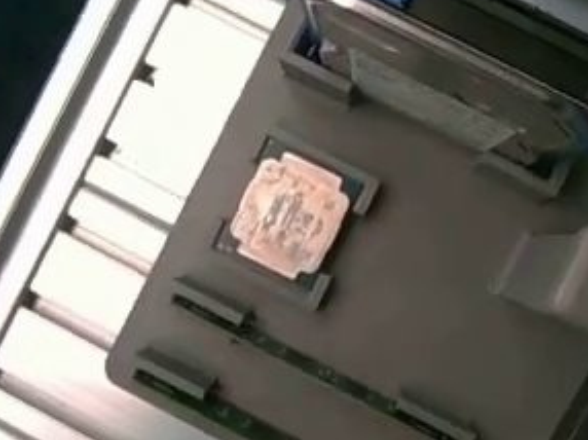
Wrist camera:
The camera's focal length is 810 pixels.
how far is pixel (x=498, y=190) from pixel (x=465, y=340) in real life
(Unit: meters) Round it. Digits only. 0.07
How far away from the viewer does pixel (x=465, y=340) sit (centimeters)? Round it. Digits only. 36
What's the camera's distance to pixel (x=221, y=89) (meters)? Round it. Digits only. 0.38
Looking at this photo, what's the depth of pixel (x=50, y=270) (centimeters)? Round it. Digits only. 38
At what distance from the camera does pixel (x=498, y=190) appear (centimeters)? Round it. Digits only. 36
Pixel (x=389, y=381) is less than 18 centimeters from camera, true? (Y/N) N
